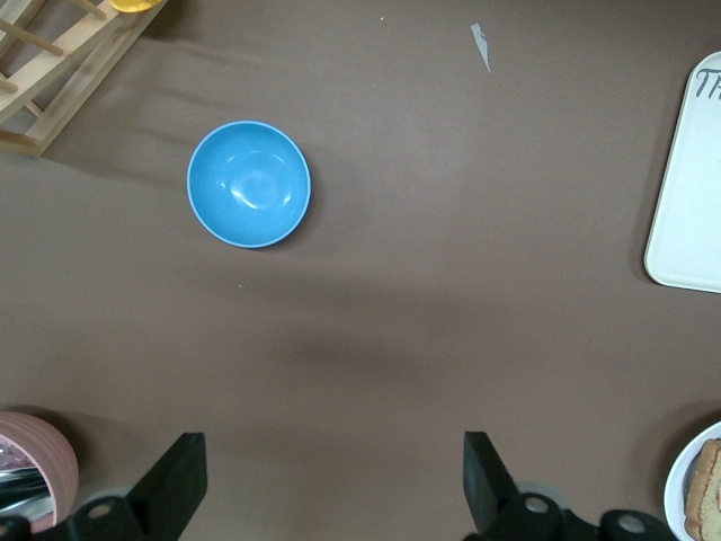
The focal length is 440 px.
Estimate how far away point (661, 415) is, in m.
0.550
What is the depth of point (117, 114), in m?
0.508
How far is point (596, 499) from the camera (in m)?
0.571
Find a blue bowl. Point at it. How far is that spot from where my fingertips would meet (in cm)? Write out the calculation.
Where the fingertips would meet: at (336, 440), depth ≈ 16.4 cm
Blue bowl: at (249, 177), depth ≈ 50.6 cm
Forward = object depth − fingertip depth = 50.6 − 16.4 = 34.2 cm
Right of the fingertips ≈ -12.2 cm
Down from the fingertips ≈ -17.6 cm
Straight-line distance = √(forward² + right² + down²) = √(34.2² + (-12.2)² + (-17.6)²) = 40.4 cm
